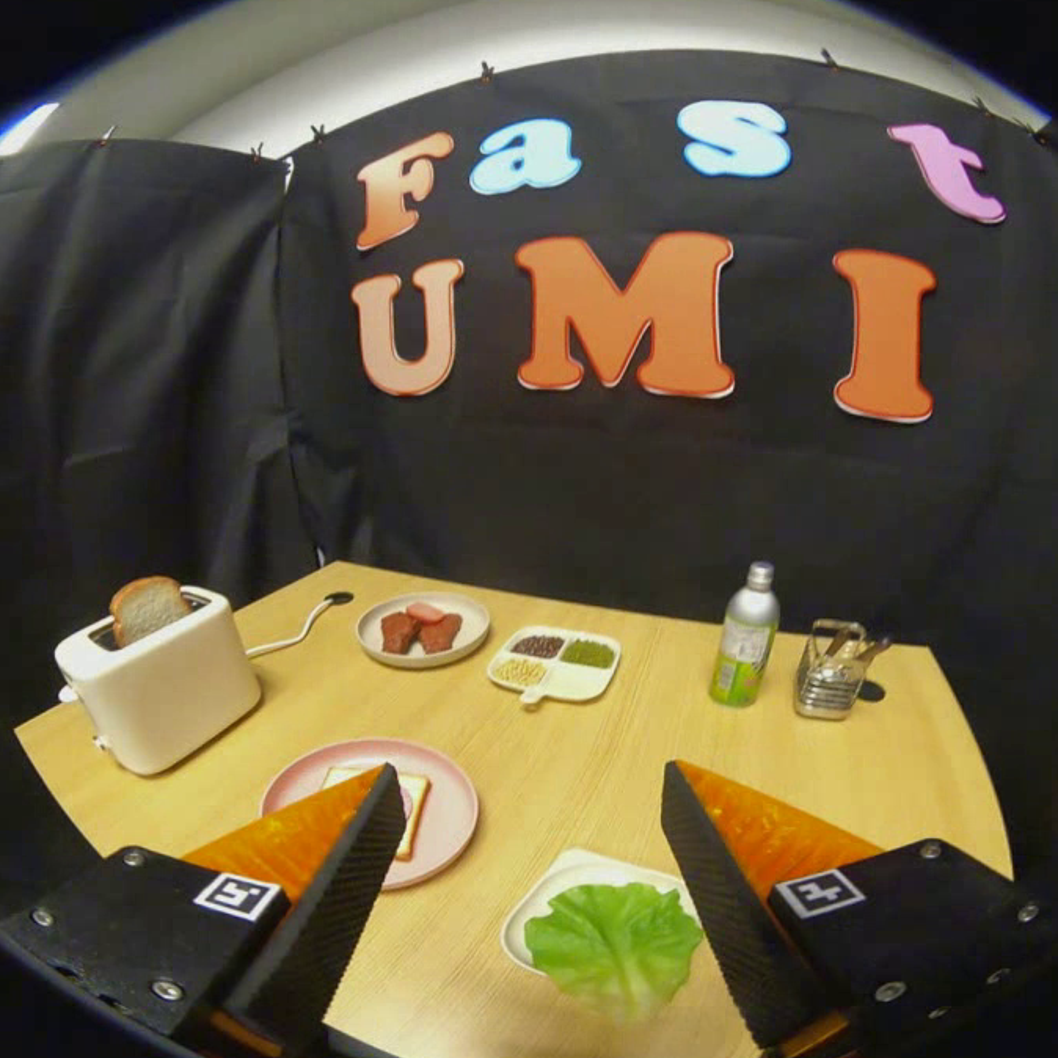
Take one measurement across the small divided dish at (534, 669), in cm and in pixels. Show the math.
True span ≈ 16.6 cm
Opposite edges: (487, 666), (617, 666)
Span in the image = 617 - 487 = 130 px
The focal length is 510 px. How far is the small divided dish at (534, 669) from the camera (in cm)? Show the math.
Distance from the camera = focal length · true span / span in the image = 510 · 16.6 / 130 = 65.1 cm
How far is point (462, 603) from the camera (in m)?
0.81
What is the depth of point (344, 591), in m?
0.91
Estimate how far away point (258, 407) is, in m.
1.10
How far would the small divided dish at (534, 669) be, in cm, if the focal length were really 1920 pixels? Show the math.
Distance from the camera = focal length · true span / span in the image = 1920 · 16.6 / 130 = 245.2 cm
